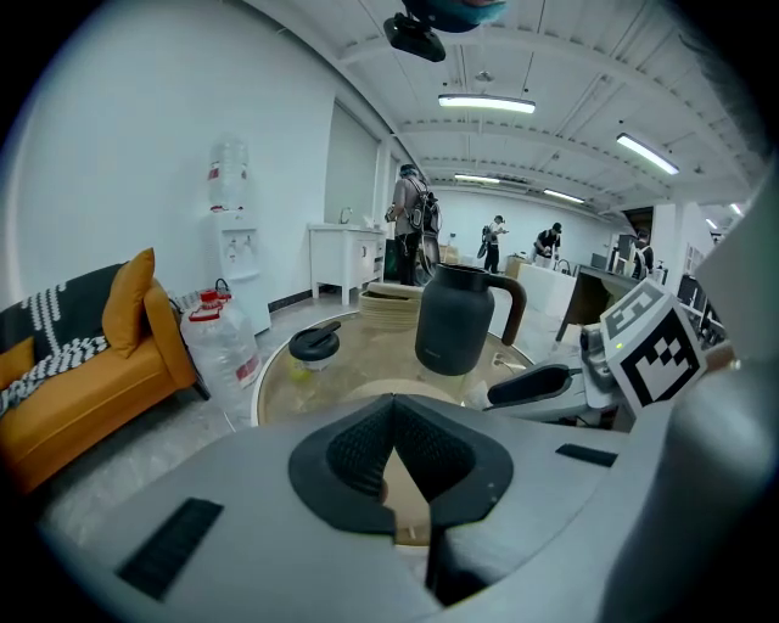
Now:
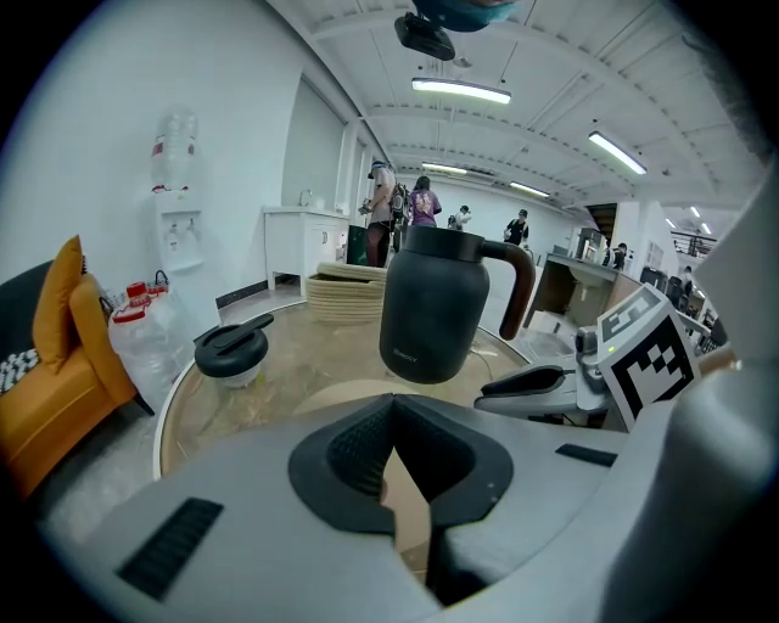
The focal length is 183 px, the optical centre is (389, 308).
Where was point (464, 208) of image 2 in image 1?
[498, 218]
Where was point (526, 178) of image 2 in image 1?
[559, 184]
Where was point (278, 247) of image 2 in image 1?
[322, 261]
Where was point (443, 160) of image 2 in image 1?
[475, 170]
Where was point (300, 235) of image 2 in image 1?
[342, 250]
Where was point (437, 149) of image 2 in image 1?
[469, 160]
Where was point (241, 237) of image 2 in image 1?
[289, 251]
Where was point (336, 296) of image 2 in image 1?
[383, 310]
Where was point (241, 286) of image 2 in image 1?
[289, 294]
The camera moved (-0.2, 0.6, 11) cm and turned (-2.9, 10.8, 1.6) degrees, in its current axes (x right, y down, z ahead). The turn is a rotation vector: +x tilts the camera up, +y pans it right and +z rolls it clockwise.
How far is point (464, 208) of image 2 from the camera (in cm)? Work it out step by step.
Match in image 1: (498, 218)
Lens distortion: too large to triangulate
Depth by eye: about 418.5 cm
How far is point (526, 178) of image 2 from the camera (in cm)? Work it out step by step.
Match in image 1: (559, 184)
Lens distortion: too large to triangulate
Depth by eye: about 339.2 cm
